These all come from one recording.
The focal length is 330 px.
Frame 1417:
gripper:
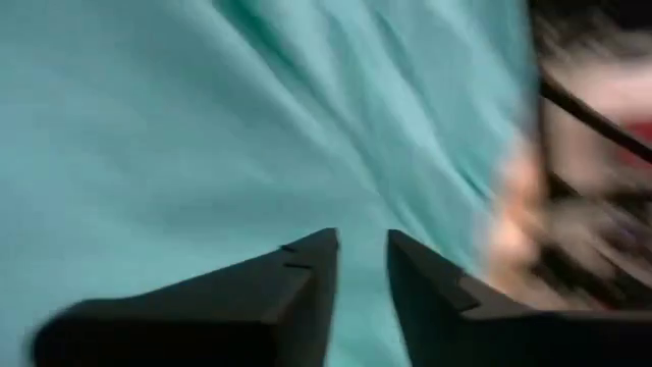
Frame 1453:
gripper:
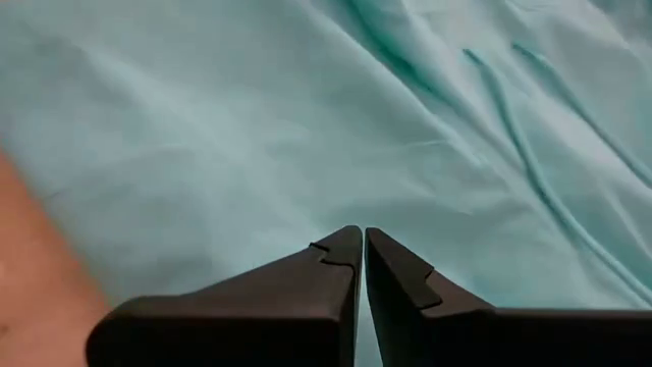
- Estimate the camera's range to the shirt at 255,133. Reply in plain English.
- From the lens, the shirt at 255,133 is about 182 millimeters away.
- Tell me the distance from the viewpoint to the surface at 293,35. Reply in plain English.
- The surface at 293,35 is at a depth of 205 millimeters.
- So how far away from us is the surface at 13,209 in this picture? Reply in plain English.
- The surface at 13,209 sits 136 millimeters from the camera.
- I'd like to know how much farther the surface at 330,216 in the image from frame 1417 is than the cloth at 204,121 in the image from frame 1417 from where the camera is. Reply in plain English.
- The surface at 330,216 in the image from frame 1417 is more remote from the camera than the cloth at 204,121 in the image from frame 1417 by 63 millimeters.
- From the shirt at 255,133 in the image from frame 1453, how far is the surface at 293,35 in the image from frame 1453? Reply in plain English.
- The distance of the shirt at 255,133 in the image from frame 1453 from the surface at 293,35 in the image from frame 1453 is about 72 millimeters.
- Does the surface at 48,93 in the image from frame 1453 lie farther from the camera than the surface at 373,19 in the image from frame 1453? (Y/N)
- N
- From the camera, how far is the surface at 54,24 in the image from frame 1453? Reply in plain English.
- The surface at 54,24 in the image from frame 1453 lies at roughly 158 millimeters from the camera.
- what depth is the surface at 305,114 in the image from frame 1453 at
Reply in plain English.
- The camera depth at the surface at 305,114 in the image from frame 1453 is 195 millimeters.
